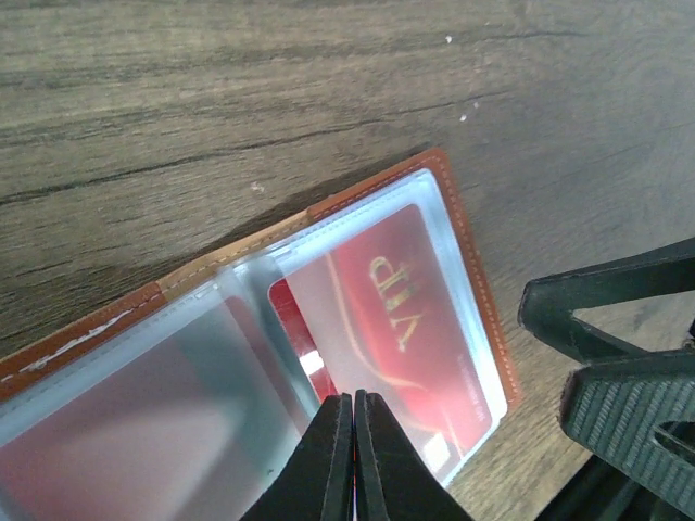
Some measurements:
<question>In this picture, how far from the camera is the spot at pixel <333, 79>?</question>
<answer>Along the camera's viewing axis, the spot at pixel <333, 79> is 0.124 meters out.</answer>
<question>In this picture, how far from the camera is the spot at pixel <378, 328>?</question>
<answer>Along the camera's viewing axis, the spot at pixel <378, 328> is 0.121 meters out.</answer>
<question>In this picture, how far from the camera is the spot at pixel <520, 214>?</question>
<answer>Along the camera's viewing axis, the spot at pixel <520, 214> is 0.173 meters out.</answer>
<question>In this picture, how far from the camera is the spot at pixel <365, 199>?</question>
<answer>Along the camera's viewing axis, the spot at pixel <365, 199> is 0.121 meters out.</answer>
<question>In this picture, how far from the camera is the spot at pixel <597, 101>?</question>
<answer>Along the camera's viewing axis, the spot at pixel <597, 101> is 0.203 meters out.</answer>
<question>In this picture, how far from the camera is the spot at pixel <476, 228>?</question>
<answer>Along the camera's viewing axis, the spot at pixel <476, 228> is 0.158 meters out.</answer>
